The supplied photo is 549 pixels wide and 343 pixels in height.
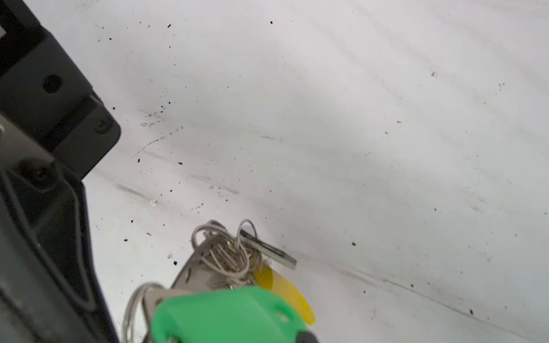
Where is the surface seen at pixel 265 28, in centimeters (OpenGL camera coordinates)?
(-1.0, 13.4, -37.6)

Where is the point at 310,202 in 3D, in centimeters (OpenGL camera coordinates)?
(2.6, -2.1, -30.6)

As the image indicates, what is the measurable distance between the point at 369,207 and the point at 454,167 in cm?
6.9

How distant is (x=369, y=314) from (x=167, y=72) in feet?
0.875

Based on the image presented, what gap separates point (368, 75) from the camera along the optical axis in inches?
13.46

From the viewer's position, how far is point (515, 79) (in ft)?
1.062

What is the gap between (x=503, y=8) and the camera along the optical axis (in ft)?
1.148

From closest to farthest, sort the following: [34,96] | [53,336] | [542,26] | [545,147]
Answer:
[53,336], [34,96], [545,147], [542,26]

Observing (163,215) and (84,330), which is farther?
(163,215)

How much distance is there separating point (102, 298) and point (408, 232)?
235mm

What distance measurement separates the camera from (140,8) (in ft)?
1.344

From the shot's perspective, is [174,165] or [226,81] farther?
[226,81]

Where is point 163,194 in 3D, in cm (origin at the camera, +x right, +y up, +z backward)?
(-9.6, -1.7, -32.3)

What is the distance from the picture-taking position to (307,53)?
0.358 meters

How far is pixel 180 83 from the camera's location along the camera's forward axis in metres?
0.364

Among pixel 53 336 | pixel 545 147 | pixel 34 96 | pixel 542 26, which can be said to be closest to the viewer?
pixel 53 336

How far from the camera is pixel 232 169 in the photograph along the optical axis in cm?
32.4

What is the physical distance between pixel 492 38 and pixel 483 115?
7.3 centimetres

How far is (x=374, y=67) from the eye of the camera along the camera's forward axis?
34.4cm

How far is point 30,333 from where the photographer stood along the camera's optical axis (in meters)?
0.078

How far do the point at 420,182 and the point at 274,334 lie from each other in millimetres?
233

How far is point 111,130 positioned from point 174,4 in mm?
306

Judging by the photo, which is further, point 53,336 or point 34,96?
point 34,96
